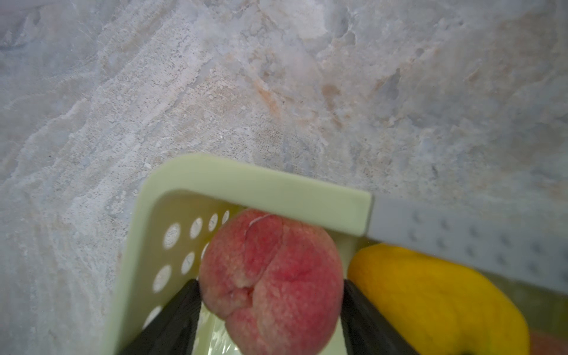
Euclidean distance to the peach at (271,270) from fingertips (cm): 2.5
